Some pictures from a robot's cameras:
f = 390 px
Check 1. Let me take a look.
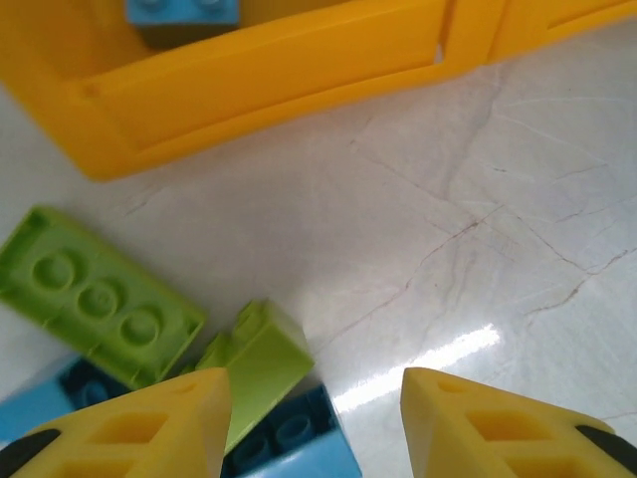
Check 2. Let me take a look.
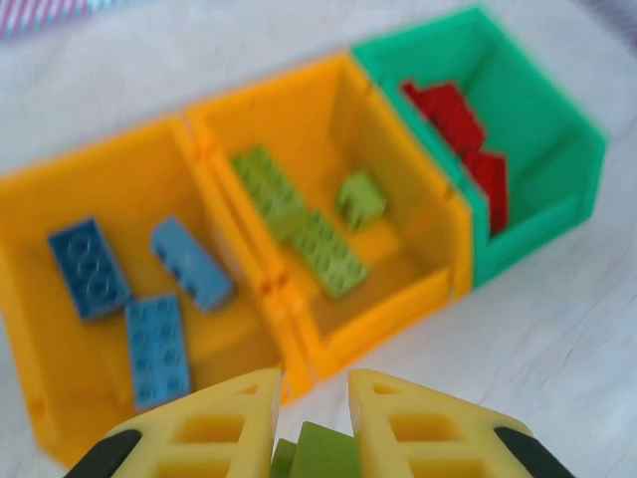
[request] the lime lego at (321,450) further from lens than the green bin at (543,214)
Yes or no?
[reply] No
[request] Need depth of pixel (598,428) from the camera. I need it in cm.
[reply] 26.7
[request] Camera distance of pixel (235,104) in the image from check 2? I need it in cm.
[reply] 24.1
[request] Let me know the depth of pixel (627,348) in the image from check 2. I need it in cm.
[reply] 29.0
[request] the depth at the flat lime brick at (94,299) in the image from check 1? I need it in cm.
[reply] 12.5
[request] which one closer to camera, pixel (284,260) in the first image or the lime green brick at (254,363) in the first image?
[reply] lime green brick at (254,363) in the first image
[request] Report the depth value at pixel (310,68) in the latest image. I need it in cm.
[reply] 25.7
